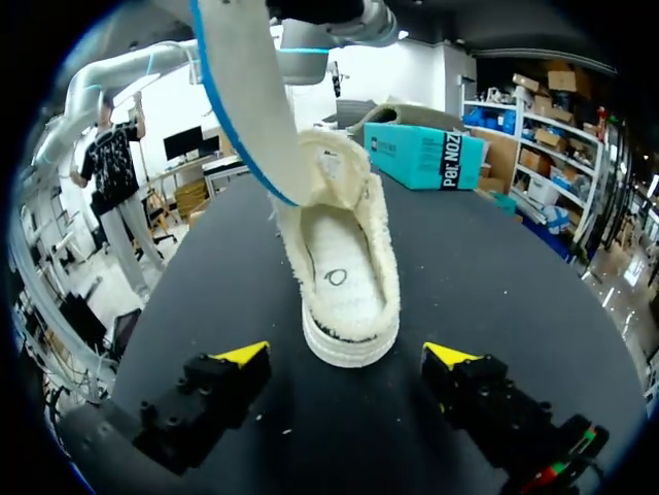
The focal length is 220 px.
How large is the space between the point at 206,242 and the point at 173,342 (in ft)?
0.64

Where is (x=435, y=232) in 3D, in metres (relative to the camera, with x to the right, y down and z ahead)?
(0.139, -0.047, 0.306)

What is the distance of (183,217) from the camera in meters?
2.27

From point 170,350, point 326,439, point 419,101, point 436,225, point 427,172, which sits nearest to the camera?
point 326,439

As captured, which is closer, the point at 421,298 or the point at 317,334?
the point at 317,334

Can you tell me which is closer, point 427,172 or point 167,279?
point 167,279

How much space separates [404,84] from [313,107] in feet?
5.28

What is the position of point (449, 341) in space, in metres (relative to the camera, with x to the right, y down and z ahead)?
(0.091, 0.067, 0.161)

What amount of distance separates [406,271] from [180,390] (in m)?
0.23

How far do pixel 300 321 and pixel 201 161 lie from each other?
9.407 ft

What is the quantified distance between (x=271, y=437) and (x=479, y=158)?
0.65 metres

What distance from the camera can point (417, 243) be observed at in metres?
0.28

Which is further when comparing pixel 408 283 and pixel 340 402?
pixel 408 283

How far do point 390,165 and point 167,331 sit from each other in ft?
1.90

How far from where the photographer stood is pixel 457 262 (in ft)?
0.81

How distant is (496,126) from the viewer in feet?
6.39

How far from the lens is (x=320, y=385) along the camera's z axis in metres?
0.14

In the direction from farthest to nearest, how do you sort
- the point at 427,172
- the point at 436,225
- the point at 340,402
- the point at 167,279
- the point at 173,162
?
the point at 173,162, the point at 427,172, the point at 436,225, the point at 167,279, the point at 340,402

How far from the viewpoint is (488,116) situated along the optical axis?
2.03 m

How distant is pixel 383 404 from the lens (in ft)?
0.41

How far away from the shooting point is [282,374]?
145 millimetres

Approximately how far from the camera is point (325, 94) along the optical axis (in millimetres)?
2462

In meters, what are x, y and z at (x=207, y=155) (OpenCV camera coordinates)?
(-1.880, -1.493, 2.271)
